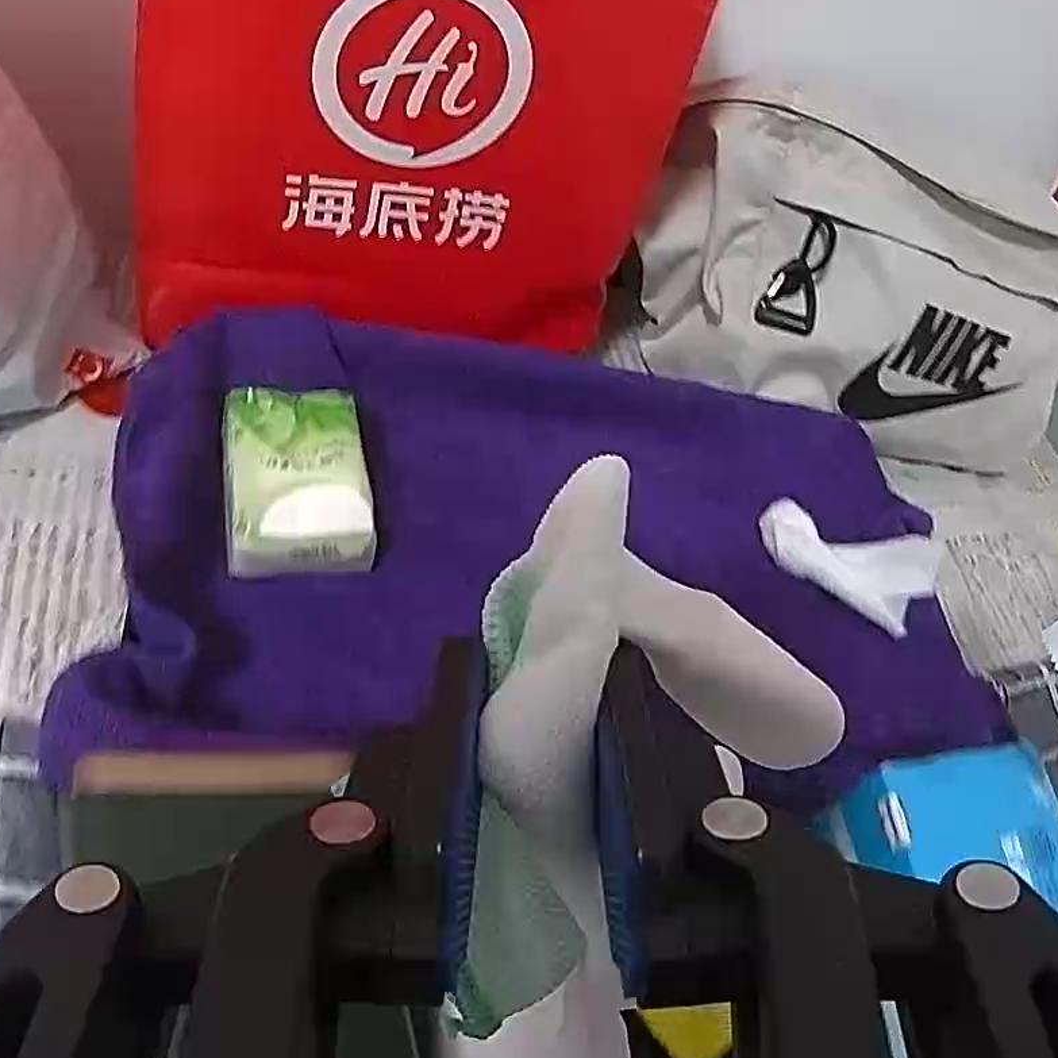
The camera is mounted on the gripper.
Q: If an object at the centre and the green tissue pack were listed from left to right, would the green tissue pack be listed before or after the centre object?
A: Before
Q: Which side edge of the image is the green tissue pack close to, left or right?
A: Left
